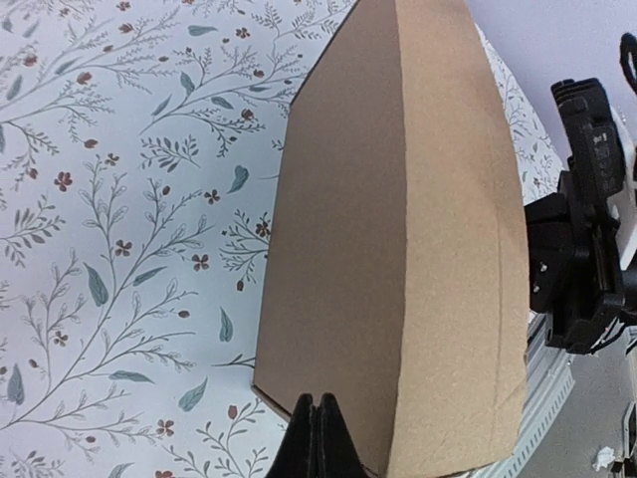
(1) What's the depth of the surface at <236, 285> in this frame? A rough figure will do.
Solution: 10 inches
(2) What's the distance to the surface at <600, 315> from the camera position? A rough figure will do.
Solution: 5 inches
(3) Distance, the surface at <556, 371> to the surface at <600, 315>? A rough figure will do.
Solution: 15 inches
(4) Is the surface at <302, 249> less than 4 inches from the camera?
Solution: no
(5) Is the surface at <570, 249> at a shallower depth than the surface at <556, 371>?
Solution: yes
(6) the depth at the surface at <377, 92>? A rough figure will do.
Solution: 5 inches
